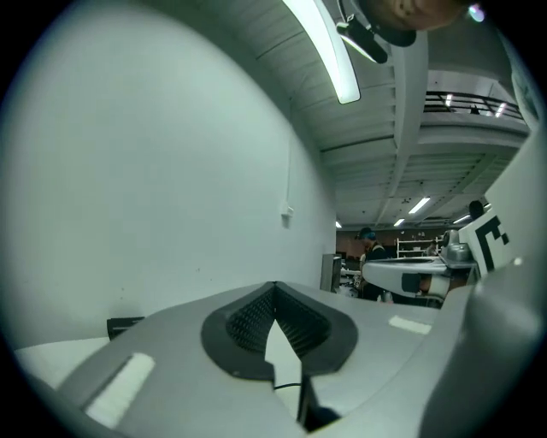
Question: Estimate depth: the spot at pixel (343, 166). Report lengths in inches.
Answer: It's roughly 85.7 in from the lens.

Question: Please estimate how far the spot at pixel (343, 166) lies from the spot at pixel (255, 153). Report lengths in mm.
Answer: Around 2169 mm, point to point.

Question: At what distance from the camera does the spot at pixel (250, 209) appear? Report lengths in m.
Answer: 0.633 m, roughly.

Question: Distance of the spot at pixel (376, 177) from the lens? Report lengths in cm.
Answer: It's roughly 221.5 cm from the lens.

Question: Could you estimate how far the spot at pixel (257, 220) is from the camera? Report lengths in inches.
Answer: 26.4 in or so.

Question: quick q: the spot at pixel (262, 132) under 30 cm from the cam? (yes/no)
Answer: No

